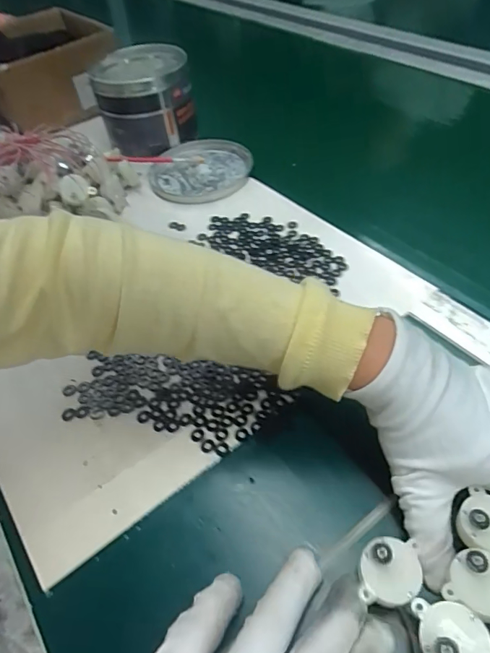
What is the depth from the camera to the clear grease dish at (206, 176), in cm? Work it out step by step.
Opposite edges: (148, 177), (253, 162)
Physical size parallel to the image plane ≈ 13.9 cm
Size in the image = sqrt((253 - 148)^2 + (177 - 162)^2) = 106 px
Focal length ≈ 450 px
Distance from the camera = focal length * physical size / size in the image = 450 * 13.9 / 106 = 59.0 cm
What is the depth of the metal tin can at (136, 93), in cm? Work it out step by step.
Opposite edges: (142, 44), (142, 156)
Physical size parallel to the image plane ≈ 15.6 cm
Size in the image = 156 - 44 = 112 px
Distance from the camera = focal length * physical size / size in the image = 450 * 15.6 / 112 = 62.7 cm
